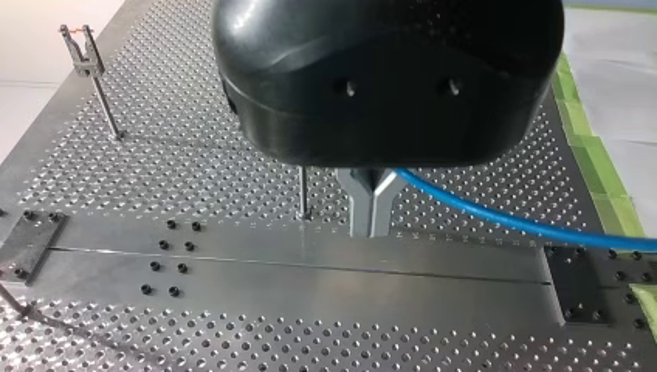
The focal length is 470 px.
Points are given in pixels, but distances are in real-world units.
<question>What distance separates point column 138, row 48 from point column 50, row 323? Answer in a sentence.</question>
<answer>The direct distance between point column 138, row 48 and point column 50, row 323 works out to 0.527 meters.</answer>
<question>Out of point column 58, row 237 and point column 138, row 48, which is closer in? Answer in a sentence.</question>
<answer>Checking point column 58, row 237 against point column 138, row 48, the one with less depth is point column 58, row 237.</answer>
<question>Tell me how far into the scene point column 28, row 172 sits, measured from the camera. Answer in a sentence.</question>
<answer>The camera sees point column 28, row 172 at a depth of 0.626 meters.</answer>
<question>Distance from point column 631, row 118 to point column 58, row 237? Answer in a sentence.</question>
<answer>Between point column 58, row 237 and point column 631, row 118, the distance is 0.833 meters.</answer>
<question>What is the distance between the camera and point column 50, row 323? Answer in a sentence.</question>
<answer>From the viewpoint of this photo, point column 50, row 323 is 0.485 meters away.</answer>
<question>Point column 271, row 244 closer than 0.22 meters to the lens? Write 1 for yes and 0 for no.</question>
<answer>0</answer>
<question>camera to point column 631, row 118 distance pls
Answer in a sentence.</question>
<answer>In camera coordinates, point column 631, row 118 has a depth of 0.745 meters.</answer>
